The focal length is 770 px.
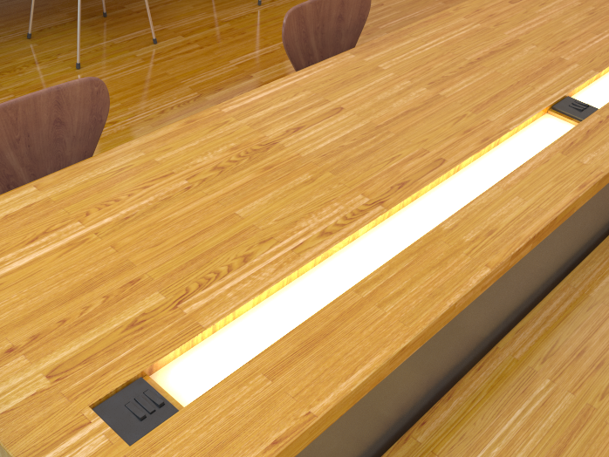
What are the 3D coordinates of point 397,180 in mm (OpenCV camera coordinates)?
(195, -102, 1638)

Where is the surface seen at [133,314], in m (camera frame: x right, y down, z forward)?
(-0.28, 0.14, 1.24)

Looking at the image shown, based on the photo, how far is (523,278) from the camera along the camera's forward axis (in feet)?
5.56

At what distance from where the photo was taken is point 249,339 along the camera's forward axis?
1.25 meters

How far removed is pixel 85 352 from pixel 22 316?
0.43 ft

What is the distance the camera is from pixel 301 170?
163cm

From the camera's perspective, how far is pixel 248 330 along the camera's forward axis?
1271 mm

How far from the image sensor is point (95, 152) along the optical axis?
267 centimetres

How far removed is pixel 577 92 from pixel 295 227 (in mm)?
1053

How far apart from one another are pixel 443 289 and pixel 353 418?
0.28 metres

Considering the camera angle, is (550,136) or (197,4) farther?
(197,4)

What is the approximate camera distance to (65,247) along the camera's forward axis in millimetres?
1346

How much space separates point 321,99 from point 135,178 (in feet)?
1.82

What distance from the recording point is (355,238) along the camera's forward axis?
4.90 ft

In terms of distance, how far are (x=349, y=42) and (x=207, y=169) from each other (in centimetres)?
93

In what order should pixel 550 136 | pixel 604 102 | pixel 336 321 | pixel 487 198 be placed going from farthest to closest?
1. pixel 604 102
2. pixel 550 136
3. pixel 487 198
4. pixel 336 321

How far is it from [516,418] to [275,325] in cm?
59

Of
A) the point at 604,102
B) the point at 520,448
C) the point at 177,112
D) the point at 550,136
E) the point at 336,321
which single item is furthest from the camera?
the point at 177,112

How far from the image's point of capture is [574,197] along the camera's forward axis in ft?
5.45

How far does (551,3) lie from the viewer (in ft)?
8.46

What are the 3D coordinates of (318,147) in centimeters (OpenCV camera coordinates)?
(3, -18, 171)

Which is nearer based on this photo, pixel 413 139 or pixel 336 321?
pixel 336 321
